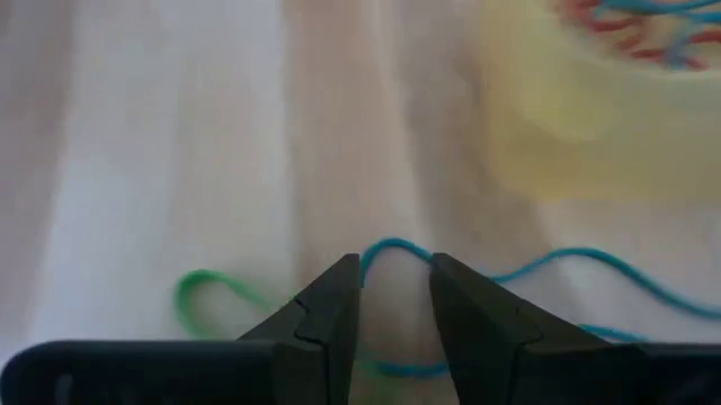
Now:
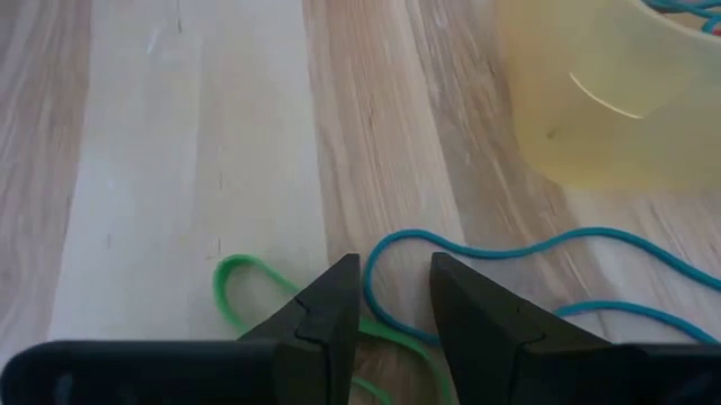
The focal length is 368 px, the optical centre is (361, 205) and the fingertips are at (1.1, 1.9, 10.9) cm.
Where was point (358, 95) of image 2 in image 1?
[331, 101]
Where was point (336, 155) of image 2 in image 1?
[305, 163]
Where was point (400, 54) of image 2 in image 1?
[375, 59]
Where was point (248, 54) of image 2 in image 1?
[225, 60]
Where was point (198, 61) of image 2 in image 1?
[177, 67]
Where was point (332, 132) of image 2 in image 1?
[303, 139]
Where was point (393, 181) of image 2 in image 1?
[362, 190]
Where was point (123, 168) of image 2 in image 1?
[104, 174]
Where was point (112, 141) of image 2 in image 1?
[94, 147]
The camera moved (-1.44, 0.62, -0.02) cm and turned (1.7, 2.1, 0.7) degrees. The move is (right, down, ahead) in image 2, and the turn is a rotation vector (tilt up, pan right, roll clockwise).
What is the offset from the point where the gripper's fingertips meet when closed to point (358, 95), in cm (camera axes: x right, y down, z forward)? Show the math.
Same point in image 1: (331, 101)
Lens distortion: small
Without the rotation = (331, 101) rotated by (-1.7, -2.1, -0.7) degrees = (316, 113)
Shift in x = 316 - 358 = -42 px
Pixels from centre = 316 - 361 = -45 px
Depth = (focal length * move right - pixels from centre * move ahead) / shift = (368 * (-1.44) - (-45) * (-0.02)) / (-42) = (-529.92 - 0.9) / (-42) = -530.82 / (-42) = 12.6 cm
Right of the camera = (x - centre x) * depth / focal length = (358 - 361) * 12.6 / 368 = -0.1 cm
Down from the camera = (y - centre y) * depth / focal length = (95 - 205) * 12.6 / 368 = -3.8 cm
Offset = (right, down, depth) - fingertips = (-0.1, -3.8, 12.6) - (1.1, 1.9, 10.9) = (-1.2, -5.7, 1.7) cm
Would the fingertips close on that exact spot? no
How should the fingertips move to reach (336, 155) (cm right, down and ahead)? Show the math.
Same point in image 1: (305, 163)
Lens distortion: small
Without the rotation = (305, 163) rotated by (-1.7, -2.1, -0.7) degrees = (291, 175)
Shift in x = 291 - 336 = -45 px
Pixels from centre = 291 - 361 = -70 px
Depth = (focal length * move right - pixels from centre * move ahead) / shift = (368 * (-1.44) - (-70) * (-0.02)) / (-45) = (-529.92 - 1.4) / (-45) = -531.32 / (-45) = 11.8 cm
Right of the camera = (x - centre x) * depth / focal length = (336 - 361) * 11.8 / 368 = -0.8 cm
Down from the camera = (y - centre y) * depth / focal length = (155 - 205) * 11.8 / 368 = -1.6 cm
Offset = (right, down, depth) - fingertips = (-0.8, -1.6, 11.8) - (1.1, 1.9, 10.9) = (-1.9, -3.5, 0.9) cm
Would the fingertips close on that exact spot? no
